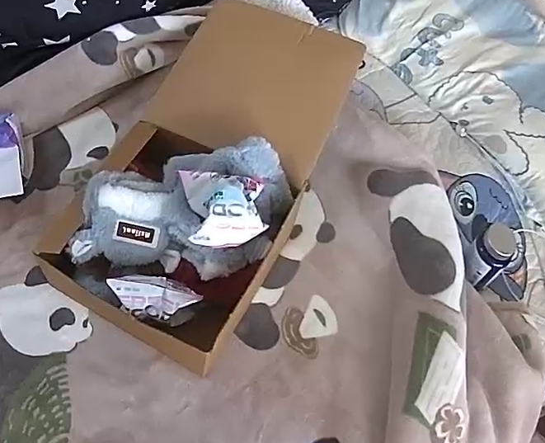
Let me know how far beyond the spot at [289, 428] the open cardboard box at [272, 77] sits along the viewing direction.
Answer: about 13.4 cm
Report the depth value at the spot at [86, 136].
Answer: about 71.6 cm
Say the depth of the grey-blue plush toy at [128, 218].
Answer: about 55.2 cm
Along the viewing direction, how far away is the spot at [44, 135]?
Answer: about 70.5 cm
From the viewpoint of this shot, is the spot at [183, 340] under 99 cm away? (Y/N)
Answer: Y
